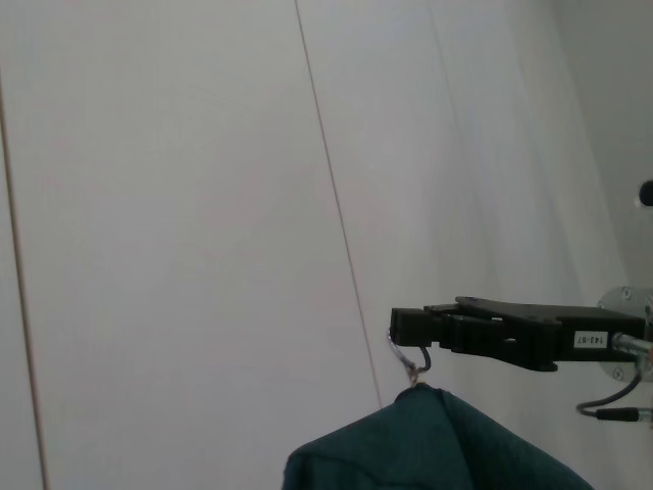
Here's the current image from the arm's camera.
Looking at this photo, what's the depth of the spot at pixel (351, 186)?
Approximately 0.750 metres
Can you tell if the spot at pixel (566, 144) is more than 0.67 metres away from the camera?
Yes
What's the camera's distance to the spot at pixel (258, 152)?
Approximately 0.644 metres
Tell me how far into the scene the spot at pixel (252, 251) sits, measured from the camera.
Approximately 0.601 metres
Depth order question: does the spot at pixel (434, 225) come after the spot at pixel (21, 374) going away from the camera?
Yes
